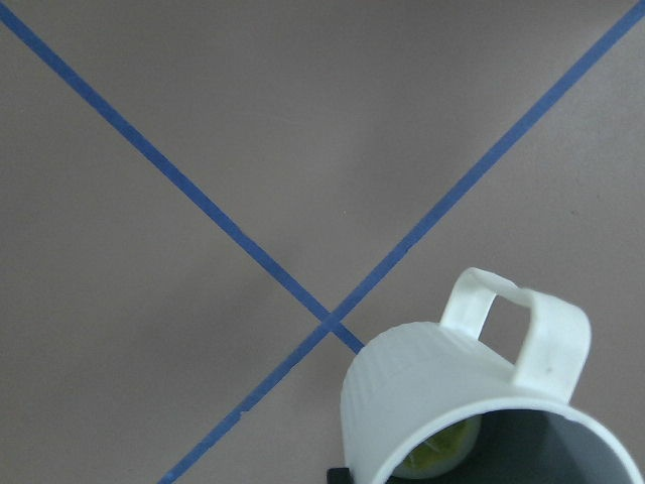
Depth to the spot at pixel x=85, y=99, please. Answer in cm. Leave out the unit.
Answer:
33.3
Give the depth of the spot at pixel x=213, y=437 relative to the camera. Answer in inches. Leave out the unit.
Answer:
14.7
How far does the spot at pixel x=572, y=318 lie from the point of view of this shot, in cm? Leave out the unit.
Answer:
15.5
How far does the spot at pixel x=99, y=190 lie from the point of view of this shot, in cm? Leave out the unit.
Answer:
34.3
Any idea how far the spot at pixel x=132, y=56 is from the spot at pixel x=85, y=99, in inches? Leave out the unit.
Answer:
1.8
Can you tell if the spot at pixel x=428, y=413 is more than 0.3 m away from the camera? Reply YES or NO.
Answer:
NO
